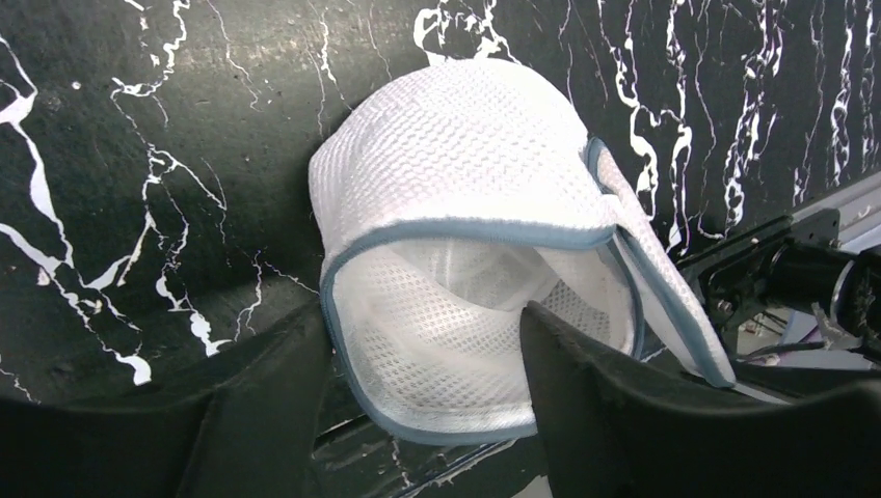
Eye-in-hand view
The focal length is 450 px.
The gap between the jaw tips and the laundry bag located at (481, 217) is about 4 centimeters.
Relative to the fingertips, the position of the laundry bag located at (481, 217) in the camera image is higher.
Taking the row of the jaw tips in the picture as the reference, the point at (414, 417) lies below it.
